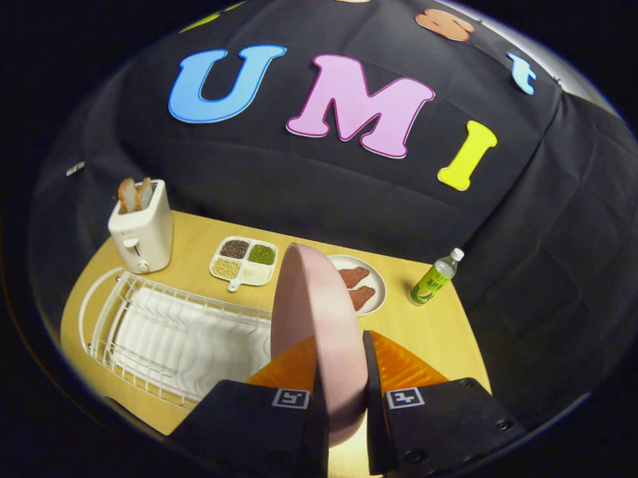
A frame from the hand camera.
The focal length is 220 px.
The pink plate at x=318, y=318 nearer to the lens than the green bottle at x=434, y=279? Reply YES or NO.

YES.

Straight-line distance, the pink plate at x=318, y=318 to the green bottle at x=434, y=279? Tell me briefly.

From the pink plate at x=318, y=318 to the green bottle at x=434, y=279 it is 45.4 cm.

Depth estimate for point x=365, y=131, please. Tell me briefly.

The z-distance from the camera to point x=365, y=131 is 51.3 cm.

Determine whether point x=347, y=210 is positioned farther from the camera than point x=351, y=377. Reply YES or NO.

YES.

